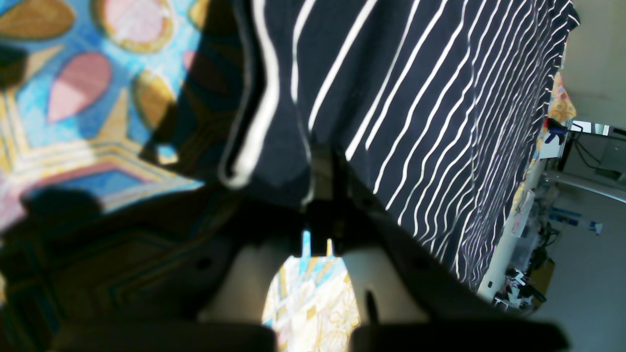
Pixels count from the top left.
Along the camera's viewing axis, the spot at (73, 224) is 7.1 centimeters out.
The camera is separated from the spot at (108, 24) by 6.2 centimeters.
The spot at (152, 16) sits 6.8 centimeters from the camera.
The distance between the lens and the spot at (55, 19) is 5.6 centimeters.
